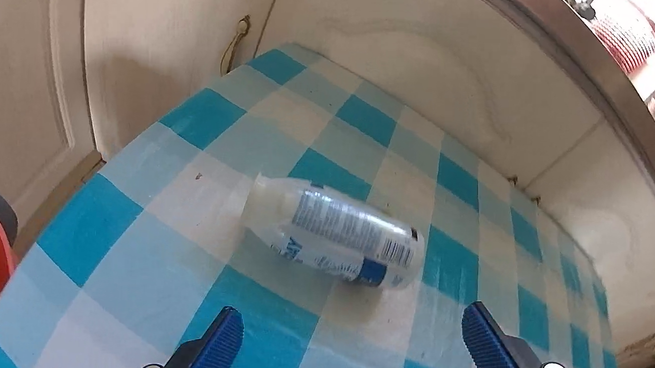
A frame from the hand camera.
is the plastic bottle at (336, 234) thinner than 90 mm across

Yes

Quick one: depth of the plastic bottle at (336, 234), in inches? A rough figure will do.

6 in

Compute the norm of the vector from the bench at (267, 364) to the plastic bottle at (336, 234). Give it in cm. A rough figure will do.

7 cm

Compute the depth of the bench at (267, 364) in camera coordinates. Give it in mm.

129 mm

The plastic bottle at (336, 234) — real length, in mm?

94 mm

